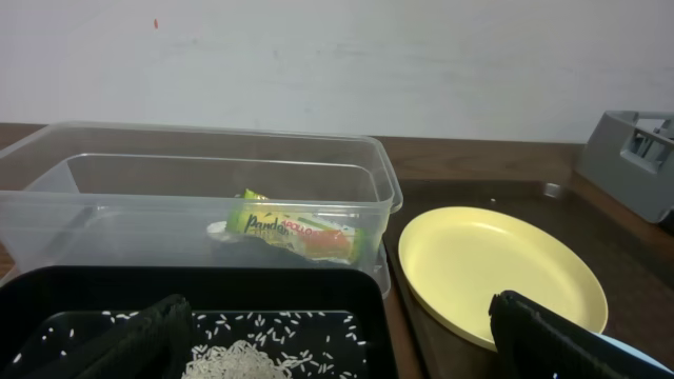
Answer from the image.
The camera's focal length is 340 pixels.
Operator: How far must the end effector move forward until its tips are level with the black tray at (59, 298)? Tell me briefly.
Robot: Around 12.4 cm to go.
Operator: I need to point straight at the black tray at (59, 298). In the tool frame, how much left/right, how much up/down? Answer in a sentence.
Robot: The sideways and vertical offset from the gripper's axis to the black tray at (59, 298) is 21.3 cm to the left and 11.5 cm down.
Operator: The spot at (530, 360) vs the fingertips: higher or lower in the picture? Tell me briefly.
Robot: The spot at (530, 360) is lower in the picture.
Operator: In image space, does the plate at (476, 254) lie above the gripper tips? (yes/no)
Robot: Yes.
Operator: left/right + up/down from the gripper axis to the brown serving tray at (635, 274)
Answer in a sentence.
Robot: Shift 31.0 cm to the right and 16.2 cm down.
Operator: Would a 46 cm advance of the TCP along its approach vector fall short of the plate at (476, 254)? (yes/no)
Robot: No.
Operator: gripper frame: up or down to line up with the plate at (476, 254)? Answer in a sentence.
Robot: To aim directly at the plate at (476, 254), the end effector must shift, in its own frame, down.
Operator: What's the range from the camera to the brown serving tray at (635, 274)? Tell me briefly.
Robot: 35.4 cm or so.
